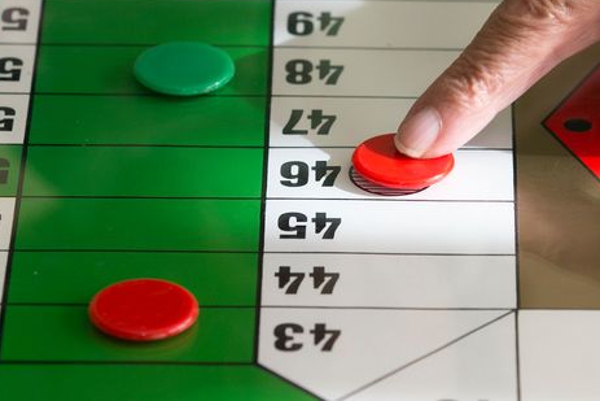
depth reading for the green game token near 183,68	0.494 m.
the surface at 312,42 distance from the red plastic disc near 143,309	0.090 m.
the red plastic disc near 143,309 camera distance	0.441 m.
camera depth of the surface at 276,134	0.485 m.
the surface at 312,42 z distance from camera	0.507 m.
